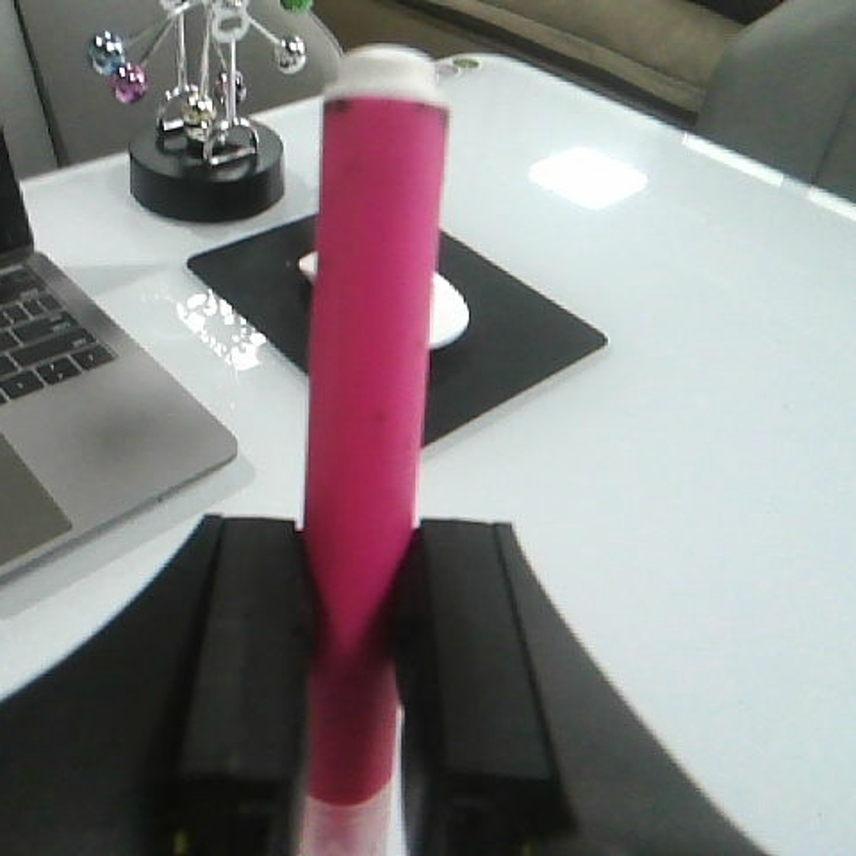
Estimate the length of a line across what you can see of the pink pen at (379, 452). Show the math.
True size ≈ 1.3 cm
Opposite edges: (308, 448), (418, 455)
Apparent size = √((418 − 308)² + (455 − 448)²) = 110 px
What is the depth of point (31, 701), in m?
0.075
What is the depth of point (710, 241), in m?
0.598
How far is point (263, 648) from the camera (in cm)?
8.7
